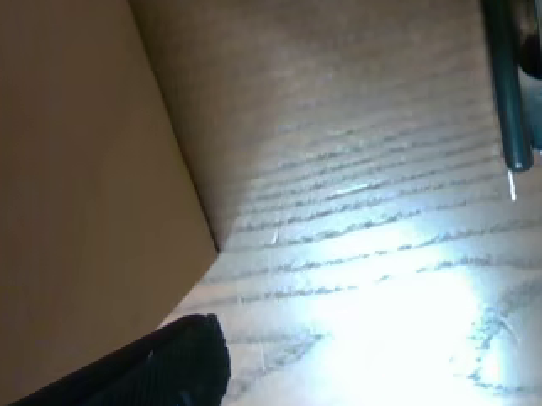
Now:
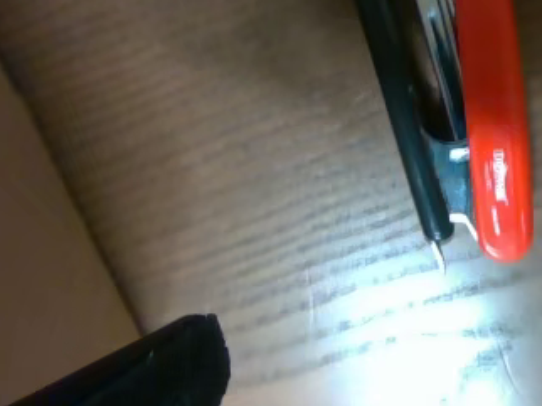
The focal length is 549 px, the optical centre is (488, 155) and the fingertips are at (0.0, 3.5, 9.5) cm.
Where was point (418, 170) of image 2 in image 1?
[510, 104]
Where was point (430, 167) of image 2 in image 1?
[520, 102]
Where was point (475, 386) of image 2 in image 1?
[517, 315]
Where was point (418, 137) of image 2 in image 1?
[514, 71]
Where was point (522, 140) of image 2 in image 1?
out of view
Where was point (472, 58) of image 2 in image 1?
out of view
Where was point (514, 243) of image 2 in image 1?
out of view
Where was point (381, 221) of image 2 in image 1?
[454, 149]
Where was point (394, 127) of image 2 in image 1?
[493, 59]
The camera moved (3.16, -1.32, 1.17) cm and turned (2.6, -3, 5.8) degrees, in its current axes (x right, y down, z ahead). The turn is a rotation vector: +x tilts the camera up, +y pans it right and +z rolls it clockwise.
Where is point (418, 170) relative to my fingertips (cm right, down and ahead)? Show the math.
In image 1: (510, 104)
Lens distortion: small
Without the rotation = (510, 104) rotated by (-2.6, 3, -5.8) degrees = (535, 125)
Disparity in x = 535 - 418 = 117 px
Pixels from centre = 535 - 488 = 47 px
Depth = (focal length × move right - pixels from centre × move ahead) / disparity = (549 × 3.16 - 47 × 1.17) / 117 = (1734.84 - 54.99) / 117 = 1679.85 / 117 = 14.4 cm
Right of the camera = (x - centre x) × depth / focal length = (418 - 488) × 14.4 / 549 = -1.8 cm
Down from the camera = (y - centre y) × depth / focal length = (170 - 155) × 14.4 / 549 = 0.4 cm
From the fingertips = (right, down, depth) - fingertips = (-1.8, 0.4, 14.4) - (0.0, 3.5, 9.5) = (-1.8, -3.1, 4.9) cm
If I closed now, would that point be between the fingertips? no
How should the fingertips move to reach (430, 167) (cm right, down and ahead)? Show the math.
In image 1: (520, 102)
Lens distortion: small
Without the rotation = (520, 102) rotated by (-2.6, 3, -5.8) degrees = (544, 122)
Disparity in x = 544 - 430 = 114 px
Pixels from centre = 544 - 488 = 56 px
Depth = (focal length × move right - pixels from centre × move ahead) / disparity = (549 × 3.16 - 56 × 1.17) / 114 = (1734.84 - 65.52) / 114 = 1669.32 / 114 = 14.6 cm
Right of the camera = (x - centre x) × depth / focal length = (430 - 488) × 14.6 / 549 = -1.5 cm
Down from the camera = (y - centre y) × depth / focal length = (167 - 155) × 14.6 / 549 = 0.3 cm
From the fingertips = (right, down, depth) - fingertips = (-1.5, 0.3, 14.6) - (0.0, 3.5, 9.5) = (-1.5, -3.2, 5.1) cm
If I closed now, would that point be between the fingertips? no
